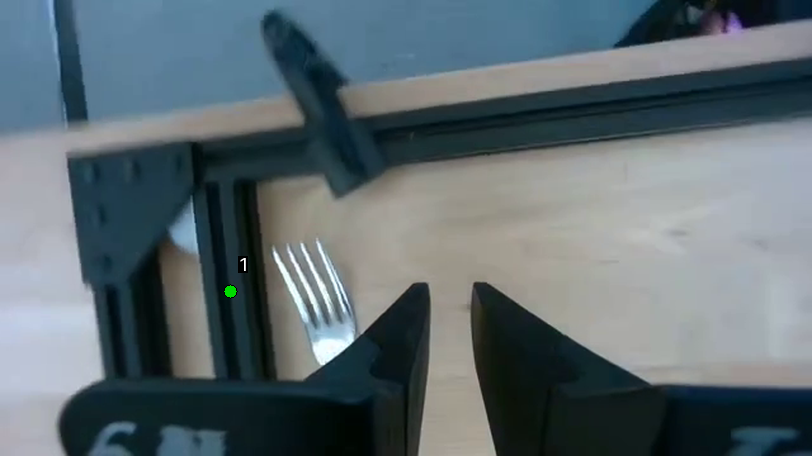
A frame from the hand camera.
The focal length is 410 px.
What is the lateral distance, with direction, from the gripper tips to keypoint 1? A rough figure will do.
3 in to the left

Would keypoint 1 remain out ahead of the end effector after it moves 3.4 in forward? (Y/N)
N

